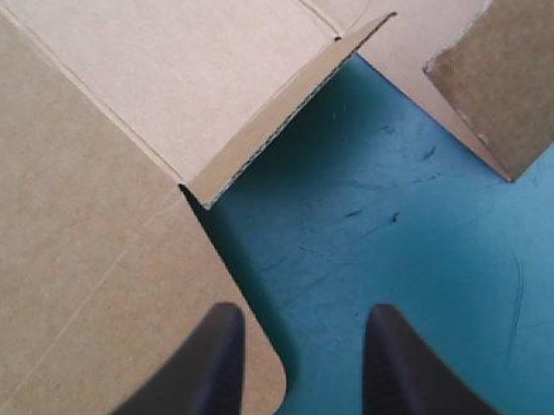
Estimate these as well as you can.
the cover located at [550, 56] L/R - Right.
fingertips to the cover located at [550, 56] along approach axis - 0.125 m.
